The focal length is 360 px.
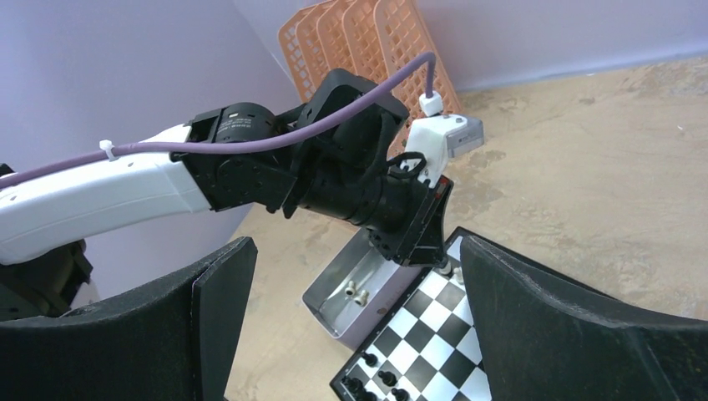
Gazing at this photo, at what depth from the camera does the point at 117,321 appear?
0.07 meters

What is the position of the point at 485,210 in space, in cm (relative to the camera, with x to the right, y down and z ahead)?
(18.6, 0.6, 54.1)

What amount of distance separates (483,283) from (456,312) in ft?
1.15

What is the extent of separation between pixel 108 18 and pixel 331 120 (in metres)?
0.73

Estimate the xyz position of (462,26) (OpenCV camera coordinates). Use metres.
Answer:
(0.188, -0.336, 0.671)

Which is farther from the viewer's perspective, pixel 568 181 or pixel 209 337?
pixel 568 181

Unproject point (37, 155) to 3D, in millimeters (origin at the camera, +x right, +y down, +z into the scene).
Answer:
(-576, -91, 639)

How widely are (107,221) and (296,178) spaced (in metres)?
0.15

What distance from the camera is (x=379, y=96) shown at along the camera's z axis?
10.25 inches

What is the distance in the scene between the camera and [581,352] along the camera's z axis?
2.70 inches

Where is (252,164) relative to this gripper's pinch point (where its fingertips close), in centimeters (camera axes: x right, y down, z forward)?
(-7.6, -4.5, 10.8)

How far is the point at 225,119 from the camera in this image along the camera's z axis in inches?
10.99

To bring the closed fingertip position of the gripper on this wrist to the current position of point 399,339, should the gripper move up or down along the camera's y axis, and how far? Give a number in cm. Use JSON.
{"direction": "down", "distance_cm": 15.6}

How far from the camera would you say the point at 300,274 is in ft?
2.20

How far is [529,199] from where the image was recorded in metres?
0.51

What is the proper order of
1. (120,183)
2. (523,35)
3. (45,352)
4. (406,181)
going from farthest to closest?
(523,35)
(406,181)
(120,183)
(45,352)

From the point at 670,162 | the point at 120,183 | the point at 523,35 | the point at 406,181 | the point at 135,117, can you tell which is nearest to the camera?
the point at 120,183

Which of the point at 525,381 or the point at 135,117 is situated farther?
the point at 135,117

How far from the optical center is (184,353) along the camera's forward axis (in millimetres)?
89

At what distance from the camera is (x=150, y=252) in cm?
78.3

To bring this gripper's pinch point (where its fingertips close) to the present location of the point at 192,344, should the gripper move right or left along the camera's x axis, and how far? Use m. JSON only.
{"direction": "left", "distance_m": 0.042}

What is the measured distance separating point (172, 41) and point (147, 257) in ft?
1.57

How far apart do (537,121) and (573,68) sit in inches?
5.50

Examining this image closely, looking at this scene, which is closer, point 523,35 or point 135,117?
point 523,35

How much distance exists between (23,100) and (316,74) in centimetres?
52.5

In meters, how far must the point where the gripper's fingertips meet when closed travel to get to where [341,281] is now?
0.46

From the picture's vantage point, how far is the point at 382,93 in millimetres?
261
